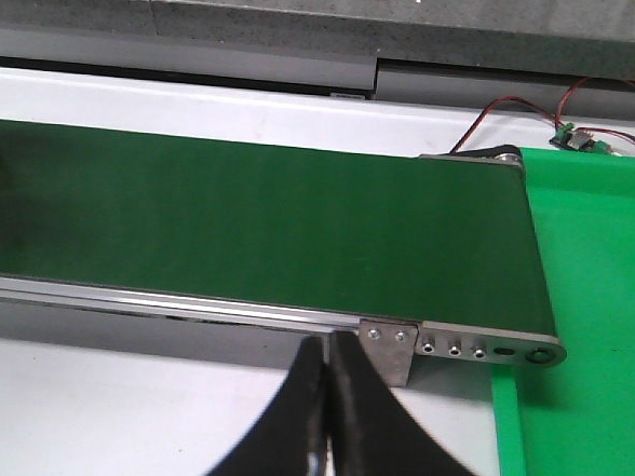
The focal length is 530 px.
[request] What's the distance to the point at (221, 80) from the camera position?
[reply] I'd estimate 54.3 centimetres.
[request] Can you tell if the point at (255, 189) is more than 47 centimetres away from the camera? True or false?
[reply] false
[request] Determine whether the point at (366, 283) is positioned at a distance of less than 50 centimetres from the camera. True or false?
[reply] true
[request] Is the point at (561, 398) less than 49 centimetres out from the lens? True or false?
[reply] true
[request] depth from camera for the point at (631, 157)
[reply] Somewhere near 42.6 centimetres.
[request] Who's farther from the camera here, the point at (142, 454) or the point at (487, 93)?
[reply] The point at (487, 93), it's more distant.
